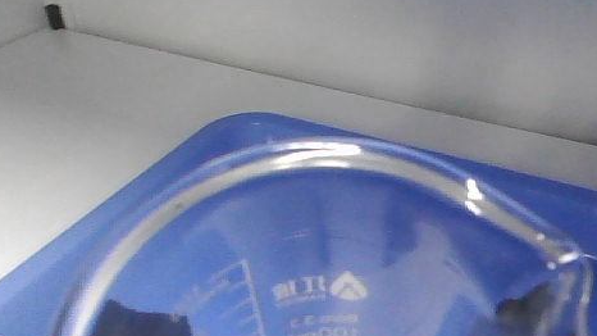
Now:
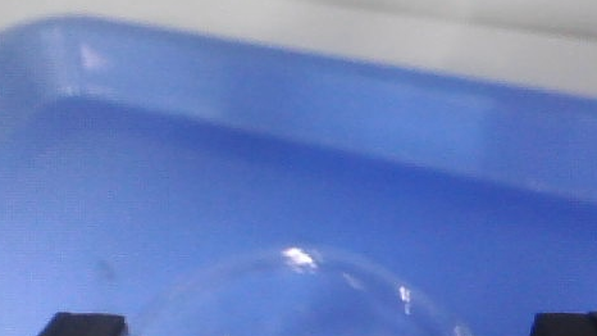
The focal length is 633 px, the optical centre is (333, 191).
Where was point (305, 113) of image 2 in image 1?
hidden
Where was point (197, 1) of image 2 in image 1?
[331, 100]
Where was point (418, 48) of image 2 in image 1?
[503, 149]
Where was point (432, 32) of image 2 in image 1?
[514, 137]
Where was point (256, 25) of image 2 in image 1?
[378, 122]
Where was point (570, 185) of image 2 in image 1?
out of view
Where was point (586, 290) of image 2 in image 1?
out of view
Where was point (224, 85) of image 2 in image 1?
hidden
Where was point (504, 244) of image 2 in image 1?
hidden
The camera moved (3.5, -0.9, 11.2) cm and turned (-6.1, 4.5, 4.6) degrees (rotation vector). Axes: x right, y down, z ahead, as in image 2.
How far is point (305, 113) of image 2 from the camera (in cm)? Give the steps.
Match in image 1: hidden, so can't triangulate
Depth ~ 28.3 cm
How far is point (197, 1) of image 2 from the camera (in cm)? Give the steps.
Match in image 1: (331, 100)
Lens distortion: small
With the camera's turn undone = (331, 100) rotated by (6.1, -4.5, -4.6) degrees = (270, 32)
Parallax in x = 270 - 197 = 73 px
Pixels from centre = 270 - 333 = -63 px
Depth = (focal length * move right - pixels from centre * move ahead) / parallax = (633 * 3.5 - (-63) * 11.2) / 73 = (2215.5 - (-705.6)) / 73 = 2921.1 / 73 = 40.0 cm
